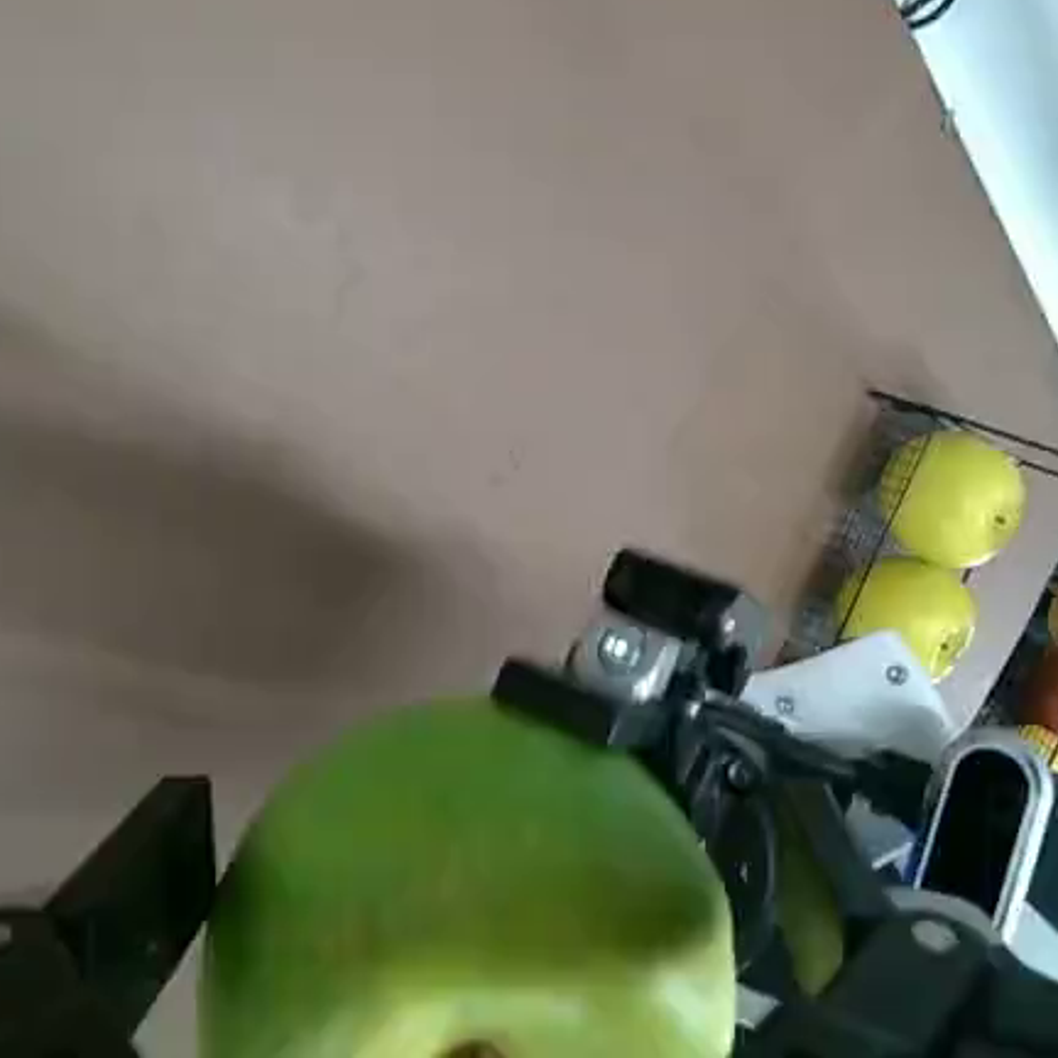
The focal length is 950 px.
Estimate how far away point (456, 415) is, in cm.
52.1
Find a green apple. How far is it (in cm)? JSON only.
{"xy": [468, 885], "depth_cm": 12.5}
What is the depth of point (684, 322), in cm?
61.1
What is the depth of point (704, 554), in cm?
70.7
